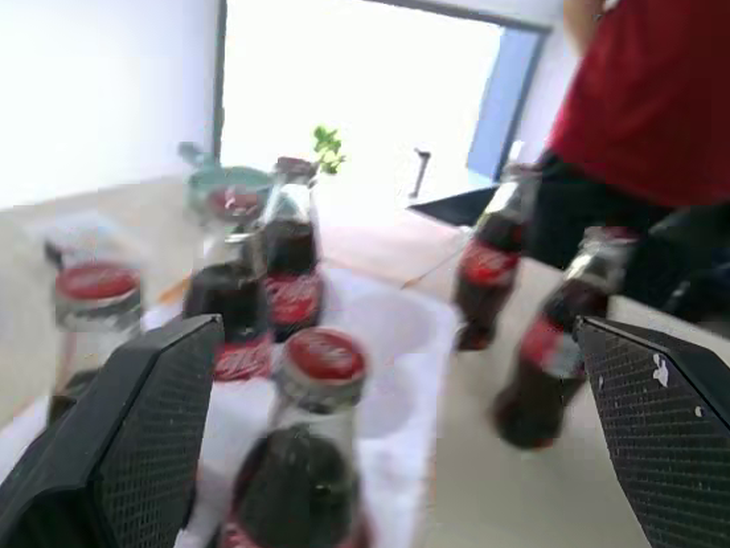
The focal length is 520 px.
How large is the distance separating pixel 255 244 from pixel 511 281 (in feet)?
0.92

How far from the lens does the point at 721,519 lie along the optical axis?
0.06m

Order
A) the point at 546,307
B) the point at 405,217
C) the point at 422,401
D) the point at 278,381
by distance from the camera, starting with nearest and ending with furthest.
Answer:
1. the point at 278,381
2. the point at 422,401
3. the point at 546,307
4. the point at 405,217

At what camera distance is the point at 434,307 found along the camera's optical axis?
1.242ft

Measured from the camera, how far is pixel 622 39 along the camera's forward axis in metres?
0.91

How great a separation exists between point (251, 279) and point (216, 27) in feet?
3.08

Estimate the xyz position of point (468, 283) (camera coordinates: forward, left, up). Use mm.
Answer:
(481, -95, -9)

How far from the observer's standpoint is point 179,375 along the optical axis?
0.262 feet

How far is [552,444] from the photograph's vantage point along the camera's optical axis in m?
0.42

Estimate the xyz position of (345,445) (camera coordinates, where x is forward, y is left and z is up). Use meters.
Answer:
(0.185, 0.007, -0.061)

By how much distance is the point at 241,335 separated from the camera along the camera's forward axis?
28.0cm

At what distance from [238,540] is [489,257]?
0.34m

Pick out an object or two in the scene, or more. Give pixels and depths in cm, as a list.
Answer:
- red shirt [683, 78]: 87.6 cm

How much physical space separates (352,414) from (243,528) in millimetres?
61

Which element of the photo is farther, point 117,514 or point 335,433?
point 335,433

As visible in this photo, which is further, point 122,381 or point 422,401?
point 422,401

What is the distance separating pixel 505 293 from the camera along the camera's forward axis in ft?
1.59

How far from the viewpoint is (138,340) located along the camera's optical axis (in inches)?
3.11
